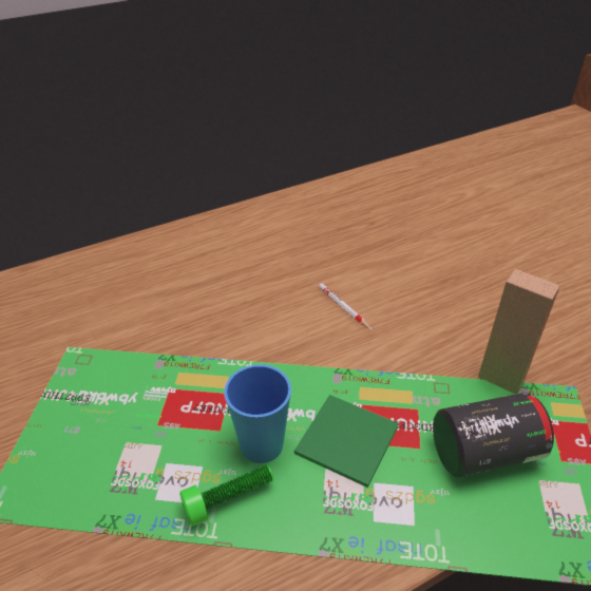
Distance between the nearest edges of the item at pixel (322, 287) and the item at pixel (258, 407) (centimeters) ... 21
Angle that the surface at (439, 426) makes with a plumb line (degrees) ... 0
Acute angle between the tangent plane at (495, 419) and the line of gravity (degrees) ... 81
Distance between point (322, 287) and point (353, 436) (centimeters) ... 27
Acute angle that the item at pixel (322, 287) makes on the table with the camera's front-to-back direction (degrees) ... 35
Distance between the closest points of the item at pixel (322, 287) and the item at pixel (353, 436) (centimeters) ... 13
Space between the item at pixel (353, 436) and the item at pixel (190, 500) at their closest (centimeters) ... 4
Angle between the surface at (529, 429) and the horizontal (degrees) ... 36
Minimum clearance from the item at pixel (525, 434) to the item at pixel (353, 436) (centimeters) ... 4
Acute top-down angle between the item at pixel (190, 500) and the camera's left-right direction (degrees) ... 26
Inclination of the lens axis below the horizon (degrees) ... 42
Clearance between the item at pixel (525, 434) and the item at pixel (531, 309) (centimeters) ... 4
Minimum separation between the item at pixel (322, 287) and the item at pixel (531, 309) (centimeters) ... 15
